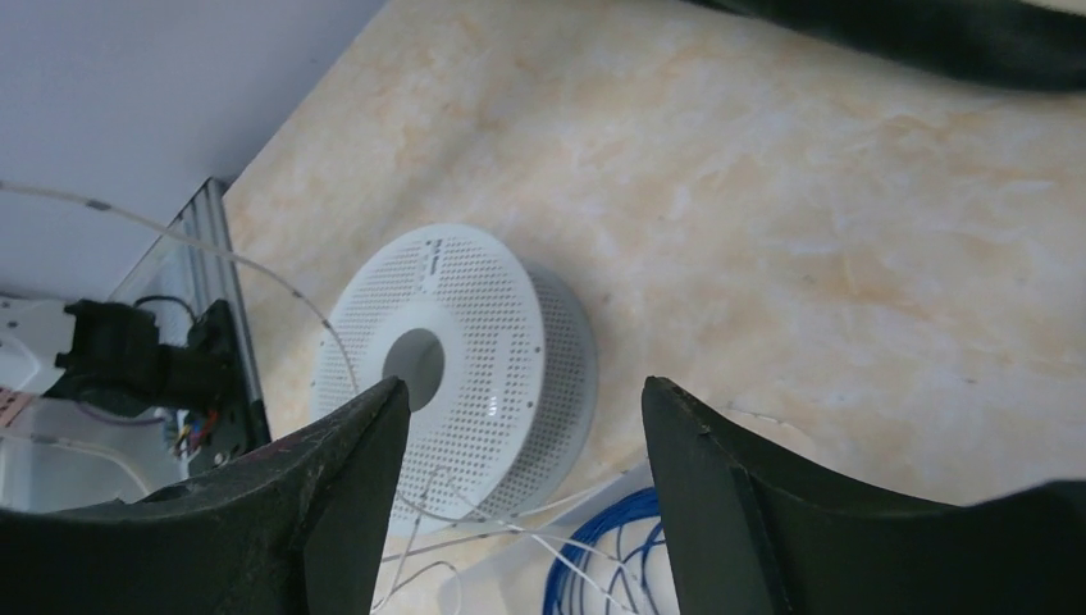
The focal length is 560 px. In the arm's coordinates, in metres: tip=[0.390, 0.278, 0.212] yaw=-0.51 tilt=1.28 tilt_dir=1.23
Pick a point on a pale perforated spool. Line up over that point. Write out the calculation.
Pale perforated spool: pixel (500, 428)
Where the gripper would land: (706, 456)
Error right in the image ≈ -0.096 m
Error up in the image ≈ 0.015 m
Image right, in the arm's axes = (cos(yaw), sin(yaw)) = (cos(-0.51), sin(-0.51)) = (0.873, -0.488)
Image up, in the arm's axes = (-sin(yaw), cos(yaw)) = (0.488, 0.873)
Move = error right × image right + error up × image up = -0.096 × (0.873, -0.488) + 0.015 × (0.488, 0.873) = (-0.076, 0.060) m
Goal = tip + move = (0.390, 0.278) + (-0.076, 0.060) = (0.314, 0.338) m
Distance to move = √((-0.076)² + 0.060²) = 0.097 m
Lined up already (within 0.02 m)? 0.097 ≥ 0.02, so no
